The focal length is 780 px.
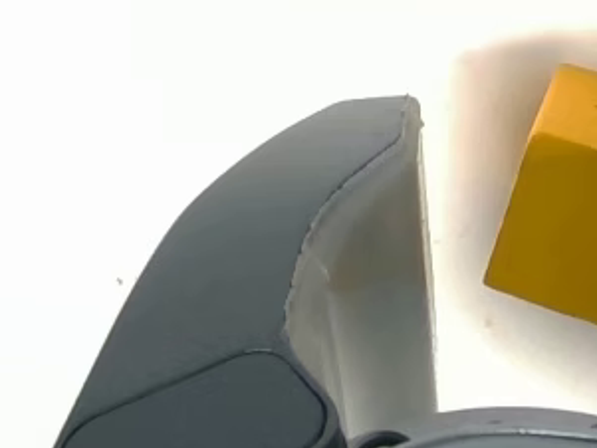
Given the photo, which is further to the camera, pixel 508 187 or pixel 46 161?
pixel 46 161

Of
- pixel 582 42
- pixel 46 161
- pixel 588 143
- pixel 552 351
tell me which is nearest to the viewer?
pixel 588 143

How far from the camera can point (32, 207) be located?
0.28m

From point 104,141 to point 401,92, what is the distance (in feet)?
0.33

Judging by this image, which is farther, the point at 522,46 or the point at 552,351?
the point at 552,351

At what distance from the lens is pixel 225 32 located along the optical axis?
0.21 m

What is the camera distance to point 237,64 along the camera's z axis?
21.3 centimetres

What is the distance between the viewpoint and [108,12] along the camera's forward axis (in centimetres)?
22.3

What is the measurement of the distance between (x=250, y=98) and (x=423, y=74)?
0.169ft

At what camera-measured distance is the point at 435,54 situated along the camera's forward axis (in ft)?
0.61

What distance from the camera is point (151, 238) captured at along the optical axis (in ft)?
0.86

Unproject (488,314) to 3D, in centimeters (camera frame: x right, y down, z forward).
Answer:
(5.5, 2.6, 22.1)

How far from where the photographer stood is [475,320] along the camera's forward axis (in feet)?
0.74

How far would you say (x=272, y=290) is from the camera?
0.282 ft

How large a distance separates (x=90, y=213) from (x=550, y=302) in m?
0.16

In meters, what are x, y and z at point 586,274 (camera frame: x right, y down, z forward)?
(0.060, 0.011, 0.157)

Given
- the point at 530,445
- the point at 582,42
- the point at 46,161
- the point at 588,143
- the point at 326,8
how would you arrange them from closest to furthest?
1. the point at 530,445
2. the point at 588,143
3. the point at 582,42
4. the point at 326,8
5. the point at 46,161

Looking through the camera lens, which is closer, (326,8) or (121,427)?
(121,427)

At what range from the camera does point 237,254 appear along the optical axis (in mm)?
92

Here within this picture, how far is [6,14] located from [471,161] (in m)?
0.14

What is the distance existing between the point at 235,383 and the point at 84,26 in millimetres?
177

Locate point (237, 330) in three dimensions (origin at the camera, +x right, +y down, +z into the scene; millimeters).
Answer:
(-6, 11, 82)

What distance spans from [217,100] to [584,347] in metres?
0.12
